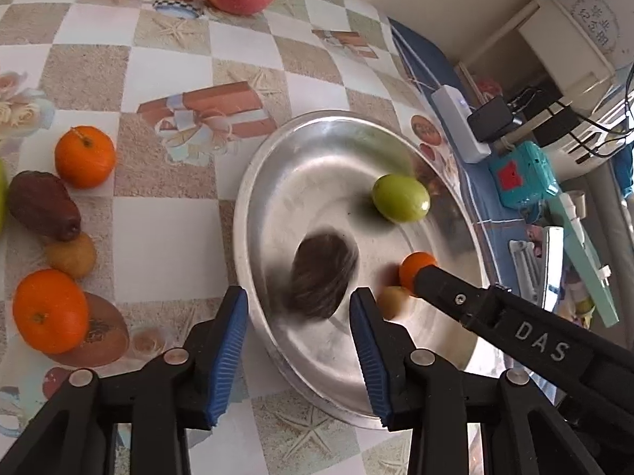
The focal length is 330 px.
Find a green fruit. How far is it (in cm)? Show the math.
Location: (400, 197)
Edge pixels: (400, 175), (400, 222)
Span in the image = 222 - 175 = 47 px
Real span ≈ 3.7 cm
Distance = focal length × real span / span in the image = 330 × 3.7 / 47 = 26.0 cm
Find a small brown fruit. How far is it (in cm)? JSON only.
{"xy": [75, 258], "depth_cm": 12.8}
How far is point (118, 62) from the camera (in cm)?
19.6
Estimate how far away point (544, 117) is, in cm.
43.9
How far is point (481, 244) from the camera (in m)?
0.327
